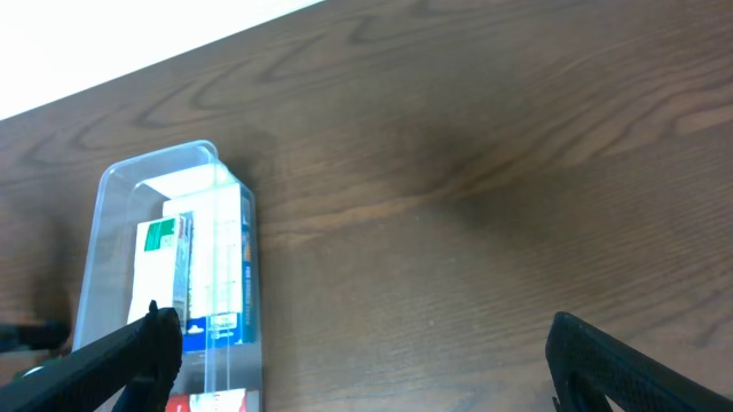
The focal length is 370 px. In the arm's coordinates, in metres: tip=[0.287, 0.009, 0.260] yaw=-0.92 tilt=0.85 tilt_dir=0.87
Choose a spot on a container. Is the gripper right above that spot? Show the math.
Container: at (176, 172)
Going straight down, the gripper lands at: (438, 354)
Offset right in the picture ≈ -0.255 m
Offset up in the picture ≈ 0.177 m
Picture right, in the arm's axes = (cos(yaw), sin(yaw)) = (cos(-0.92), sin(-0.92)) = (0.606, -0.796)
Picture up, in the arm's axes = (-sin(yaw), cos(yaw)) = (0.796, 0.606)
Move = offset right × picture right + offset up × picture up = -0.255 × (0.606, -0.796) + 0.177 × (0.796, 0.606) = (-0.014, 0.310) m
Goal = tip + move = (0.287, 0.009) + (-0.014, 0.310) = (0.273, 0.319) m
Distance to move = √((-0.014)² + 0.310²) = 0.310 m
Lined up (within 0.02 m)? 0.310 ≥ 0.02, so no
